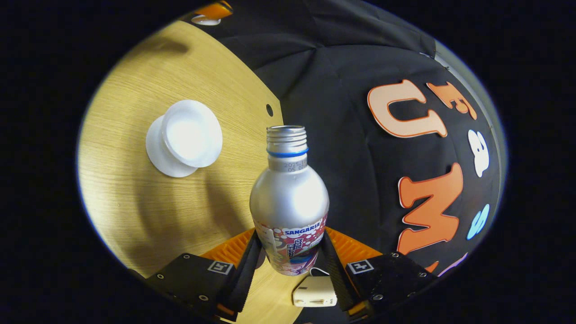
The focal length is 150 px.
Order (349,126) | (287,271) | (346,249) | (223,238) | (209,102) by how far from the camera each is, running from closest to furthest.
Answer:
(346,249)
(287,271)
(223,238)
(209,102)
(349,126)

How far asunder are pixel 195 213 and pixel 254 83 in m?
0.459

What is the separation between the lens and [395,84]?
1.074 ft

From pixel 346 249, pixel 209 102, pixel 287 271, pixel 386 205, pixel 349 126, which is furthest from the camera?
pixel 349 126

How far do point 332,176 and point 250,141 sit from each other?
0.802ft

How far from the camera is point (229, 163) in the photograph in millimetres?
233

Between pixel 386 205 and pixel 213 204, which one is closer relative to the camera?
pixel 213 204

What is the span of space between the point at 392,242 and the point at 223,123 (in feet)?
1.772

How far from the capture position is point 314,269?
1.226ft

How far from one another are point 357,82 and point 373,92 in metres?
0.075

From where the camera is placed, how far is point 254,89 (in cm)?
39.5

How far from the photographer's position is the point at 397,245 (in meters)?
0.264

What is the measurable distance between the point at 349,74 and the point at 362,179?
0.418 metres

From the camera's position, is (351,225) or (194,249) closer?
(194,249)

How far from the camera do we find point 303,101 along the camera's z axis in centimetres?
47.1

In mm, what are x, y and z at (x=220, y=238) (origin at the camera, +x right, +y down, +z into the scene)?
(-98, 118, 163)

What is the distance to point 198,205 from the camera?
155mm

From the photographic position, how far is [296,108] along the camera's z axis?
0.485 metres

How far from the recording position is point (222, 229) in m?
0.175

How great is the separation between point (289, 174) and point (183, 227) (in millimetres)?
155

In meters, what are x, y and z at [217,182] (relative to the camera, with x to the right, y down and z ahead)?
(-0.108, 0.030, 0.196)

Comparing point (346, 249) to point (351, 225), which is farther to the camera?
point (351, 225)

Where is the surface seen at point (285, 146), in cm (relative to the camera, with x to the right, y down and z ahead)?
(-0.2, -1.2, 8.0)
